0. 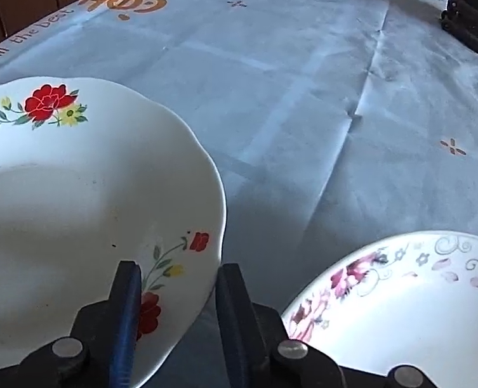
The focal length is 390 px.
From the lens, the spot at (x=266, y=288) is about 0.17 metres away.
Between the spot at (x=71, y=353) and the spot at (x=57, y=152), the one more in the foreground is the spot at (x=71, y=353).
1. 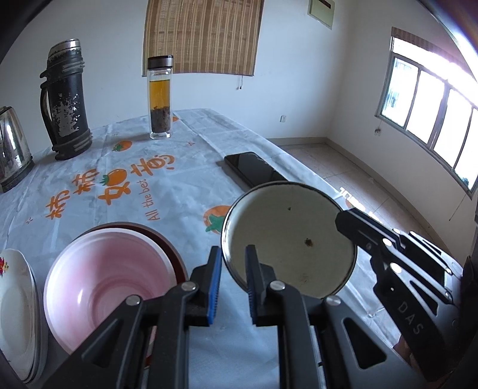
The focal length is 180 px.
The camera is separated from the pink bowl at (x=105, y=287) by 0.13 metres.
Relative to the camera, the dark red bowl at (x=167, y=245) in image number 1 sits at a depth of 0.14 metres.
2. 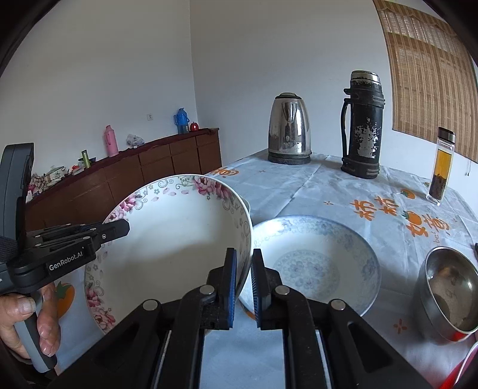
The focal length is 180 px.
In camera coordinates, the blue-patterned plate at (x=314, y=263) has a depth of 0.21 metres.
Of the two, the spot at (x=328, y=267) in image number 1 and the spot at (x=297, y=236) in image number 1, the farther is the spot at (x=297, y=236) in image number 1.
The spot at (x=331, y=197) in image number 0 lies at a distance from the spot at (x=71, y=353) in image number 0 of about 0.16 metres.
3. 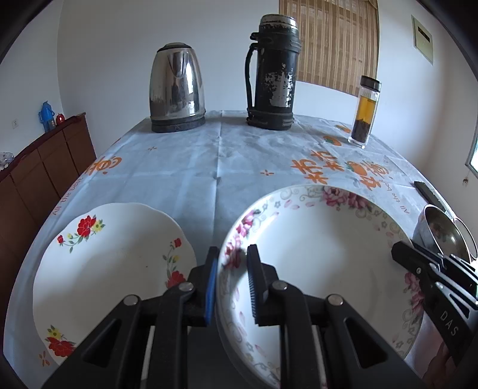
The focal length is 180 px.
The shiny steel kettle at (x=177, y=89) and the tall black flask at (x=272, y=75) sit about 0.24 metres from each other.
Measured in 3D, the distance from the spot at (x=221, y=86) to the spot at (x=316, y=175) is 1.58 metres.
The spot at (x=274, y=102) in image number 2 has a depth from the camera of 0.56 metres.
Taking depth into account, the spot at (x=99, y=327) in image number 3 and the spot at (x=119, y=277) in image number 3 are 0.11 metres apart.
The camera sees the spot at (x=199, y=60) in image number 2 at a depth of 2.06 metres.
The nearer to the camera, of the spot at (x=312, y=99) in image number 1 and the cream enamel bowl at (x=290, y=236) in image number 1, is the cream enamel bowl at (x=290, y=236) in image number 1.
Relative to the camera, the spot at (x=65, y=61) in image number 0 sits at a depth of 0.26 metres.
